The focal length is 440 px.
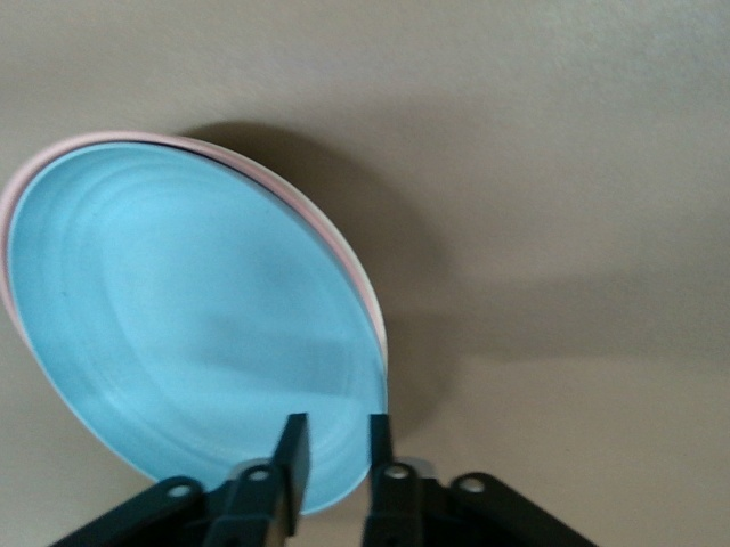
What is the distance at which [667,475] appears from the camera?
0.228 m

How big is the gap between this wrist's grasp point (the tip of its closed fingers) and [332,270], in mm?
67

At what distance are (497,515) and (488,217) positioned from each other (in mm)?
131

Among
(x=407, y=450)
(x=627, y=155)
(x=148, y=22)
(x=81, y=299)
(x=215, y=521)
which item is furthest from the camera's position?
(x=407, y=450)

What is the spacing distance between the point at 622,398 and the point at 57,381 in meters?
0.285

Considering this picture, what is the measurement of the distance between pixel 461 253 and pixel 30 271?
0.201m

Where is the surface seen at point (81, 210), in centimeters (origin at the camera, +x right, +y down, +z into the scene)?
(-12.9, -2.9, 19.7)

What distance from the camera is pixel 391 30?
17.8cm

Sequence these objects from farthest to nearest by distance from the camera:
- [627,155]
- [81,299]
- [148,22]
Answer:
[81,299] > [148,22] > [627,155]

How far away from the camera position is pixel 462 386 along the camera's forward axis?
0.235 m

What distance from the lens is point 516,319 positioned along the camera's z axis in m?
0.214

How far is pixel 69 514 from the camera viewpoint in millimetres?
351

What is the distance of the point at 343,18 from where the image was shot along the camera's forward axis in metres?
0.180

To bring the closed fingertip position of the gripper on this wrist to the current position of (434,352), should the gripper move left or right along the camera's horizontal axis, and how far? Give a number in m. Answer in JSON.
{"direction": "right", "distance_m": 0.045}

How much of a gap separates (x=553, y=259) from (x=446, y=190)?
0.058 m

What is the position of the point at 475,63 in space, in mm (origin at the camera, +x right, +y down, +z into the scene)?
(43, -85, 176)

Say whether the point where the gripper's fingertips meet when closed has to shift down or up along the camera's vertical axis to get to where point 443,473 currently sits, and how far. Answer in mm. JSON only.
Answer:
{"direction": "down", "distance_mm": 57}

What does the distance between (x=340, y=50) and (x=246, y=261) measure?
10.1cm

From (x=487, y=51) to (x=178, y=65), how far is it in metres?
0.138

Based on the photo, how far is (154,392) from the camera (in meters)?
0.241

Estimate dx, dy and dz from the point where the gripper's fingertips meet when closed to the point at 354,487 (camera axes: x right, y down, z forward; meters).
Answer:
(0.005, 0.037, 0.036)

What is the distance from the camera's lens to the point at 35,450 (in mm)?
327

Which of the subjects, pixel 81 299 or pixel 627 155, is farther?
pixel 81 299

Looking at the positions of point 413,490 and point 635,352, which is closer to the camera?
point 413,490

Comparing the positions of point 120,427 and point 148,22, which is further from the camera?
point 120,427

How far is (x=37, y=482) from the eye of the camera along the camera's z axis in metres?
0.343

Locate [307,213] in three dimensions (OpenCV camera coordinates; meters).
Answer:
(-0.024, -0.024, 0.172)
